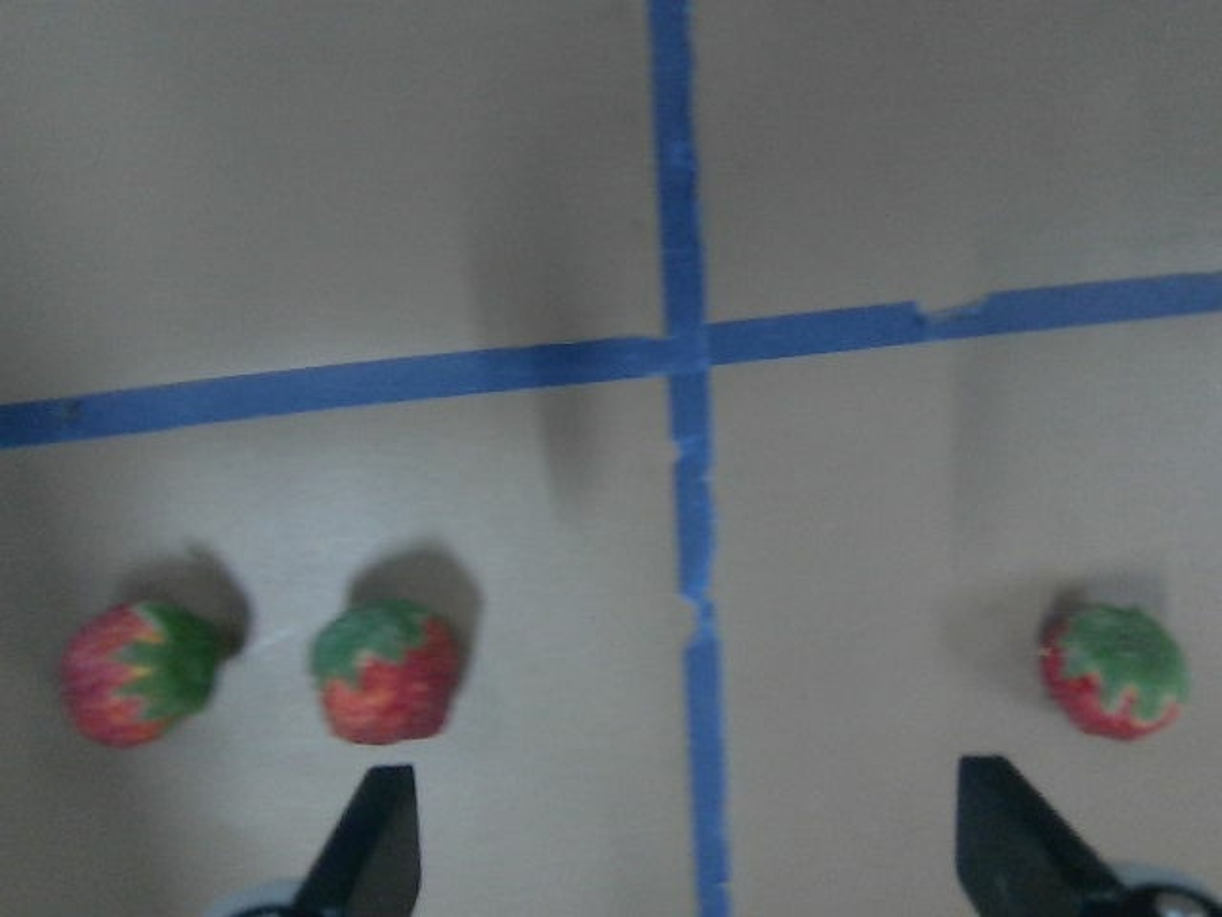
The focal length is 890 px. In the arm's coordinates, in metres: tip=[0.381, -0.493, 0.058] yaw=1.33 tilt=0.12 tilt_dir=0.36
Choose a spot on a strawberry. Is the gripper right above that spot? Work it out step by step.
Strawberry: at (384, 663)
Spot straight below the gripper: (646, 642)
Error right in the picture ≈ -0.059 m
Error up in the picture ≈ 0.009 m, after correcting for the viewing angle (in raw pixels, the point is below the landing spot)
Picture right, in the arm's axes = (cos(yaw), sin(yaw)) = (cos(1.33), sin(1.33)) = (0.238, 0.971)
Picture up, in the arm's axes = (-sin(yaw), cos(yaw)) = (-0.971, 0.238)
Move = error right × picture right + error up × picture up = -0.059 × (0.238, 0.971) + 0.009 × (-0.971, 0.238) = (-0.023, -0.055) m
New position = tip + move = (0.381, -0.493) + (-0.023, -0.055) = (0.358, -0.548) m
Length of the move = √((-0.023)² + (-0.055)²) = 0.060 m
Lined up (within 0.02 m)? 0.060 ≥ 0.02, so no
